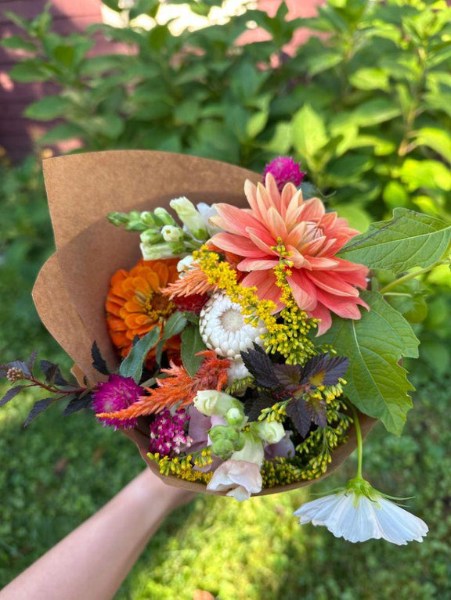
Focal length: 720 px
Query: How much more remote from the camera is the kraft paper wrapping at (120,249) than the green leaf at (376,361)?
Result: About 0.100 metres
Query: Depth reading at the point at (109,294)?
Result: About 0.586 metres
Query: Distance of the orange celosia plume at (178,387) relative to the point at (109,294)?
Result: About 0.133 metres
Query: Please report the distance between the lens and the white cosmos flower at (363,516).
Result: About 0.478 metres
Query: Distance of the orange celosia plume at (178,387) from the lens?
Result: About 0.488 metres
Query: Taking depth into account, what's the distance between the white cosmos flower at (363,516) and the kraft paper wrapping at (120,249)?
Result: About 0.293 metres
Query: What's the length of the vector from the point at (67,279) to the green leaf at (376,361)?
Result: About 0.236 metres
Query: Give me the range from the camera to the point at (250,292).
Result: About 0.480 metres
